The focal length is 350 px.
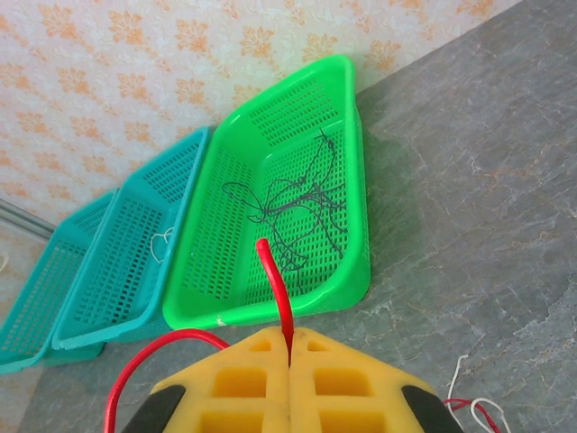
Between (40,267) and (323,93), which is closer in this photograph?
(323,93)

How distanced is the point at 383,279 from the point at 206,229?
252mm

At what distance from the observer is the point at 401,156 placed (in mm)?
448

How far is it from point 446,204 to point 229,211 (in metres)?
0.306

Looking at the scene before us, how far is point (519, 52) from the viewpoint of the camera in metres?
0.424

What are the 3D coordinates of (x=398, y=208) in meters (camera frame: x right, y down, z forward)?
(0.124, -0.005, 0.408)

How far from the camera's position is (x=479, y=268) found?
32.0cm

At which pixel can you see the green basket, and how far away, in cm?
(361, 180), 34.4 cm

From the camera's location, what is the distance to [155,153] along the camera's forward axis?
688mm

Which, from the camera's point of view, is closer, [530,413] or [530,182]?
[530,413]

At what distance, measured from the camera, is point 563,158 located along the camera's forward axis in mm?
328

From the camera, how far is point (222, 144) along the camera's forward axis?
1.903ft

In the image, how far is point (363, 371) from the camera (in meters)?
0.070

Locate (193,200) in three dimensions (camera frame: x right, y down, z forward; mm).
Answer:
(-140, -18, 498)

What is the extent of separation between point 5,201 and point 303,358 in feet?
3.224

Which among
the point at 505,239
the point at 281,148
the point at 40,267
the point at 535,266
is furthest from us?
the point at 40,267

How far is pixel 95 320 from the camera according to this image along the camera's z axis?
22.41 inches

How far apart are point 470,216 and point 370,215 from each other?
0.374ft

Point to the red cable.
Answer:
[273, 270]
